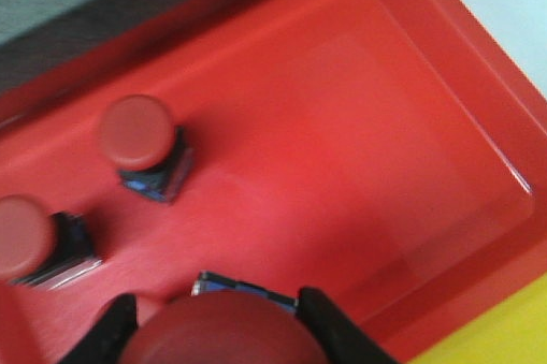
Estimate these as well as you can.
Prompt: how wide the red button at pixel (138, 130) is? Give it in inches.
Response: That'd be about 1.4 in.

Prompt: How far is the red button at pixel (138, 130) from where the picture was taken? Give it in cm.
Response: Looks like 25.3 cm.

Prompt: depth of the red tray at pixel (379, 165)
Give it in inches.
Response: Its depth is about 12.4 in.

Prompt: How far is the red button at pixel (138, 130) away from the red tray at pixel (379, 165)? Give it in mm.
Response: Somewhere around 149 mm.

